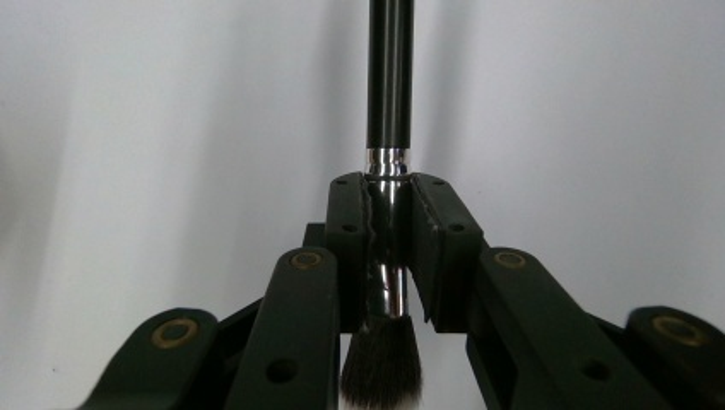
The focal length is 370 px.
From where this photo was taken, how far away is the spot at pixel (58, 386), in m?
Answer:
0.160 m.
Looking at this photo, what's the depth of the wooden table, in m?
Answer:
I can't answer that: there isn't a wooden table in the photo.
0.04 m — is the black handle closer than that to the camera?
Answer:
Nope.
